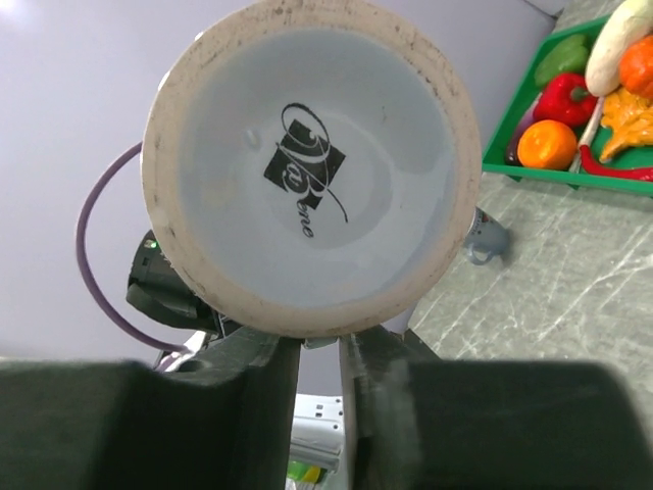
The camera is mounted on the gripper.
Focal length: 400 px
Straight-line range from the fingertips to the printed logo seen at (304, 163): 2.6 in.
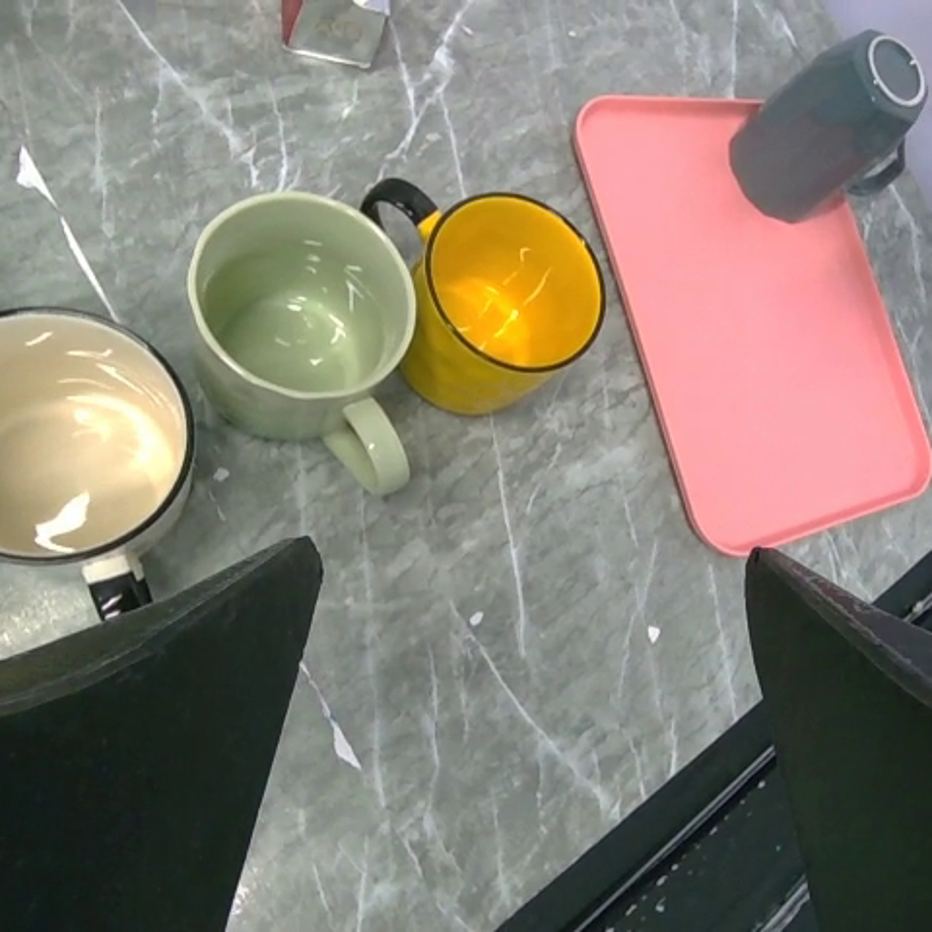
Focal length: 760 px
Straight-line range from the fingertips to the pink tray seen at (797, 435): 15.8 in.
